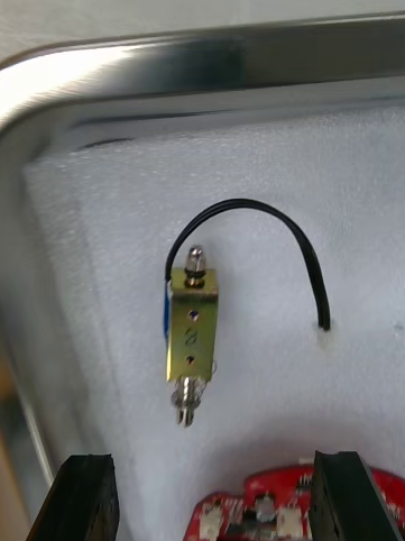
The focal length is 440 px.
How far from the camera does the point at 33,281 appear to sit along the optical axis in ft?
0.402

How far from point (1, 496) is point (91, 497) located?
106mm

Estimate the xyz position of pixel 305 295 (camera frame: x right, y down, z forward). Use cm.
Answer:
(3.3, 0.8, 13.8)

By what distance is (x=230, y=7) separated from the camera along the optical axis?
110mm

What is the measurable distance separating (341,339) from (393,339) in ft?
0.058

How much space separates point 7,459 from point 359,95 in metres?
0.135

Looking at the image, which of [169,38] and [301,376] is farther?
[301,376]

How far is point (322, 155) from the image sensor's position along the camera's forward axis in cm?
12.2

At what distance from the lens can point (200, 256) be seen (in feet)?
0.402

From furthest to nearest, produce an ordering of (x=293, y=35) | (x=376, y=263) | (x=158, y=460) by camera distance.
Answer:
1. (x=158, y=460)
2. (x=376, y=263)
3. (x=293, y=35)

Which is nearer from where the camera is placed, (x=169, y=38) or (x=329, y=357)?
(x=169, y=38)

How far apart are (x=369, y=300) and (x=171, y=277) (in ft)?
0.209

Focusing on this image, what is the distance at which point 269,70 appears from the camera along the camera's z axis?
0.088m

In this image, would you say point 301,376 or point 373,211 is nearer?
point 373,211

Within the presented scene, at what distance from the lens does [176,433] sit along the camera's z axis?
15.7 cm

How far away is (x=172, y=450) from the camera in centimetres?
16.0

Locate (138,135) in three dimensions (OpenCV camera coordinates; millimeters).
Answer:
(-17, -36, 117)

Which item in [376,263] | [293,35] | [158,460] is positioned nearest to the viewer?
[293,35]

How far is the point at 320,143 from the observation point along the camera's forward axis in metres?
0.121

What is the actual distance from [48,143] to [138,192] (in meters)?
0.027

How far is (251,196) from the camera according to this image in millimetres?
126

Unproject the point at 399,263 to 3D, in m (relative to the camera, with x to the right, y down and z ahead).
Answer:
(0.061, -0.002, 0.135)

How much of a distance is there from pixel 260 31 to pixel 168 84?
21 millimetres
